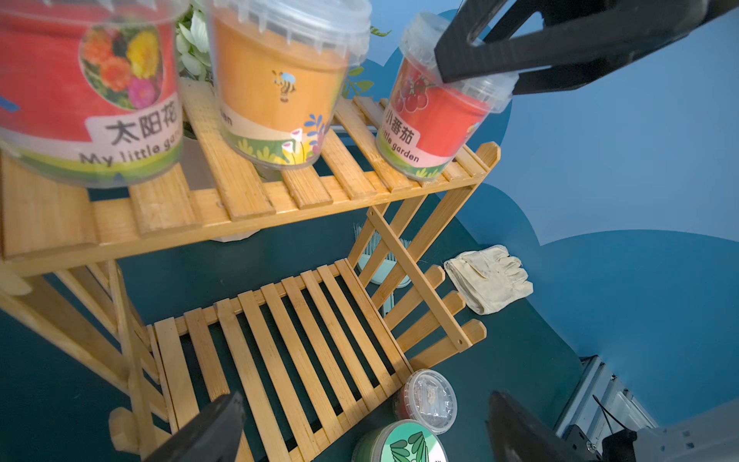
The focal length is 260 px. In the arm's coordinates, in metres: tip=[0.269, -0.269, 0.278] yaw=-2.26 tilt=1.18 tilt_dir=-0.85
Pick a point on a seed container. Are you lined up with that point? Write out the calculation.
Seed container: at (434, 119)
Where the gripper would land, going straight down: (281, 450)
Offset right in the picture ≈ 0.023 m
Offset up in the picture ≈ 0.121 m
Picture right, in the arm's axes = (cos(yaw), sin(yaw)) = (cos(-2.26), sin(-2.26)) = (-0.636, -0.772)
Picture up, in the arm's axes = (-sin(yaw), cos(yaw)) = (0.772, -0.636)
Move = offset right · picture right + offset up · picture up = 0.023 · (-0.636, -0.772) + 0.121 · (0.772, -0.636) = (0.079, -0.095) m
Goal = tip + move = (0.269, -0.269) + (0.079, -0.095) = (0.348, -0.364) m
Length of the move = √(0.079² + (-0.095)²) = 0.124 m
Lined up (within 0.02 m)? 0.124 ≥ 0.02, so no
